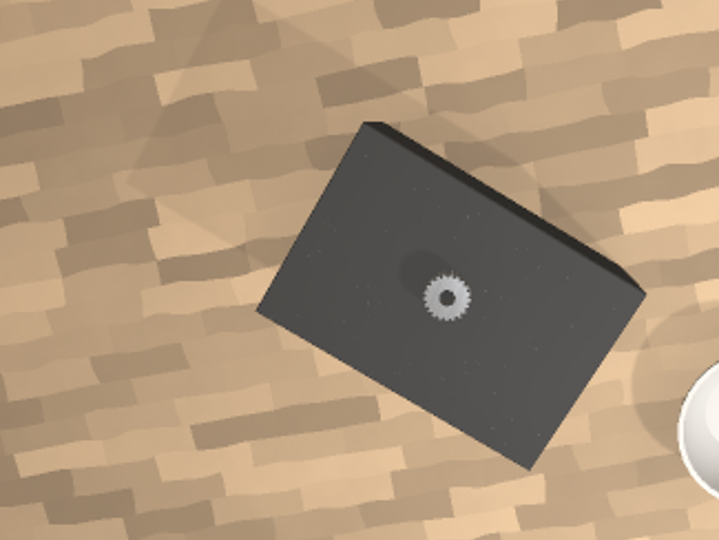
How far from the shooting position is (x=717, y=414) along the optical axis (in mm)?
442

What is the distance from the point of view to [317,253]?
387 mm

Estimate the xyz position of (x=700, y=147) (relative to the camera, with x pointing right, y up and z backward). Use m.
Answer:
(0.195, 0.070, -0.418)

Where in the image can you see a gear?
(447,306)

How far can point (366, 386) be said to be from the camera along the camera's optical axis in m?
0.477

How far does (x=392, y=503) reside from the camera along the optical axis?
489 millimetres

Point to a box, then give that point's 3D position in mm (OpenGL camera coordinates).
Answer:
(507, 266), at (73, 2, -373)

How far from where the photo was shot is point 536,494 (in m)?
0.473

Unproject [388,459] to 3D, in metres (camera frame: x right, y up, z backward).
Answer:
(0.019, -0.118, -0.484)

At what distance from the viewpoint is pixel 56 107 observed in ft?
1.552

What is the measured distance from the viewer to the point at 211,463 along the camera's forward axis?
0.502 metres

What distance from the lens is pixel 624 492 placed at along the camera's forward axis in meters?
0.464
